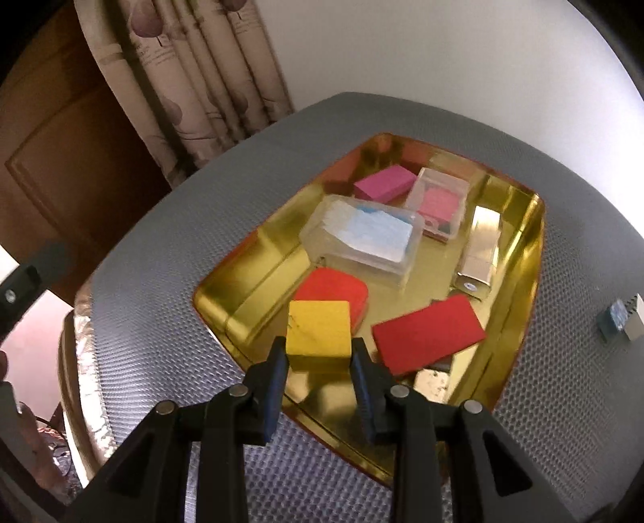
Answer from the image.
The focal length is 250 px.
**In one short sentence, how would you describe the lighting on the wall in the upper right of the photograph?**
The wall is brightly lit and appears nearly white towards the right.

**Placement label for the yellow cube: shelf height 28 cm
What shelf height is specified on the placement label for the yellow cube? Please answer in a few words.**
28 cm

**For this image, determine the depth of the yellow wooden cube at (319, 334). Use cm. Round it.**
approx. 11 centimeters

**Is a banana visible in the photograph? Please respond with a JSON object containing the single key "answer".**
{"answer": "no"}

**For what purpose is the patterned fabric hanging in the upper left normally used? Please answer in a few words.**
Covering a window or doorway

